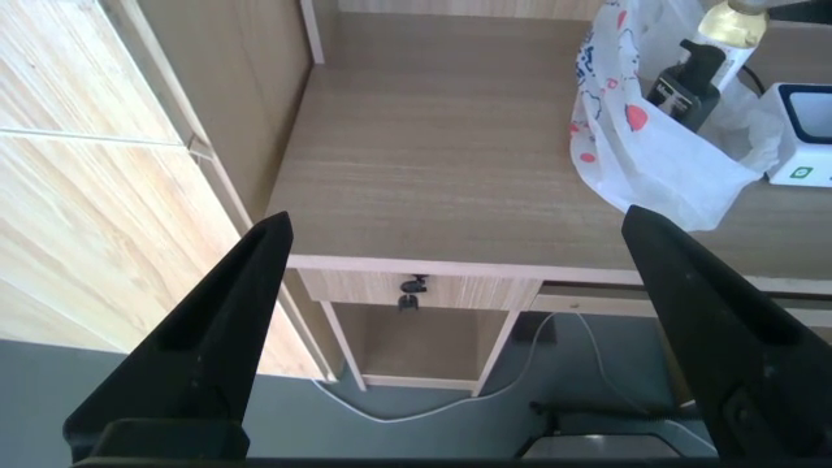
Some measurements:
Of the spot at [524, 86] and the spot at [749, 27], the spot at [749, 27] is higher.
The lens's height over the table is 0.377 m.
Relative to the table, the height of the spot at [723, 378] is 0.291 m.
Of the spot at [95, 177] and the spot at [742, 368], the spot at [742, 368] is higher.
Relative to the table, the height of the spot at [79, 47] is 0.200 m.
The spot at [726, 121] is 0.024 m above the table.
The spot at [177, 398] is 0.303 m above the table.
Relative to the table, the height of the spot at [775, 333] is 0.301 m.
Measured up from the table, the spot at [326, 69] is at 0.000 m.
